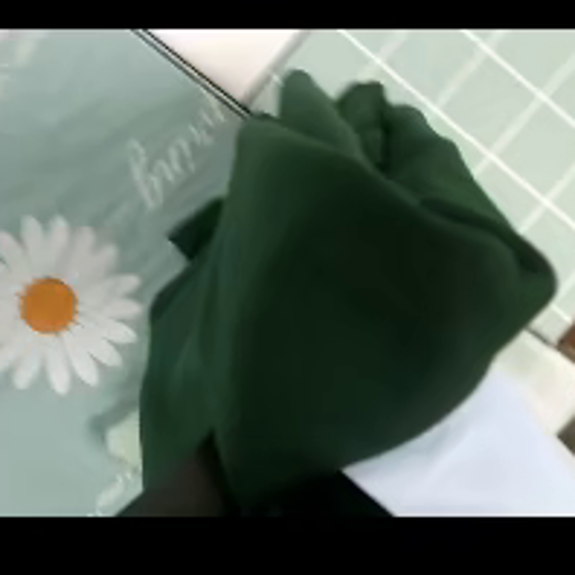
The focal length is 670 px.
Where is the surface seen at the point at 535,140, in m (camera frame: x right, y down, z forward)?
(0.172, -0.102, 0.480)

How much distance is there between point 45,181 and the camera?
1.470ft

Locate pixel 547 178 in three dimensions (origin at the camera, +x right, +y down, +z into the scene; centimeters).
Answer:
(18.1, -7.6, 48.2)

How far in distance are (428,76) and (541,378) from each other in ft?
0.756

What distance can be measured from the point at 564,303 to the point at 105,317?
0.326 meters

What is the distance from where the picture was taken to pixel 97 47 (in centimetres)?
44.7

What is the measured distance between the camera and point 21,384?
456 millimetres

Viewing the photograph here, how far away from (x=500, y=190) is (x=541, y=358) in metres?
0.126

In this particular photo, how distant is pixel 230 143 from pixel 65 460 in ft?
0.826

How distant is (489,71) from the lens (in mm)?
474

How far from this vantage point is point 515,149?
1.570 feet

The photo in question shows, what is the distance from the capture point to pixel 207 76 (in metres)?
0.455

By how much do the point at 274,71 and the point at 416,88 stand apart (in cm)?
9.9

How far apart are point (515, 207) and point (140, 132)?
266 mm

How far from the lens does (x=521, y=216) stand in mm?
482

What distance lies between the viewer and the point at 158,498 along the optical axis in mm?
135

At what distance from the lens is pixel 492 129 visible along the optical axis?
476mm

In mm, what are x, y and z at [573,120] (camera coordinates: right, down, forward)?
(197, -116, 481)
